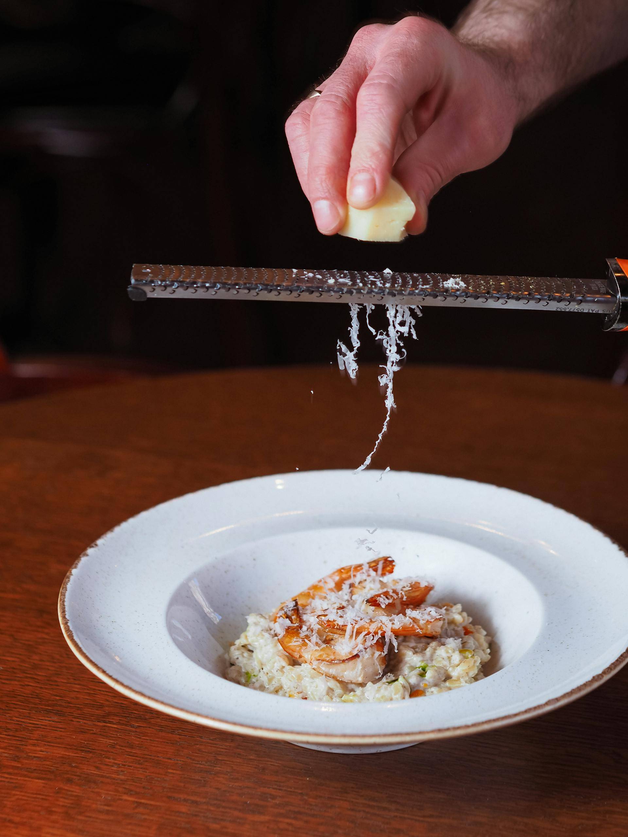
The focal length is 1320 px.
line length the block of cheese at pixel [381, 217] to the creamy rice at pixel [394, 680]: 22.0 cm
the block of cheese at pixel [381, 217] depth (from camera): 64.0 cm
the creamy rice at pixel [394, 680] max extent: 12.0 cm
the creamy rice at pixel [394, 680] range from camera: 58.9 cm
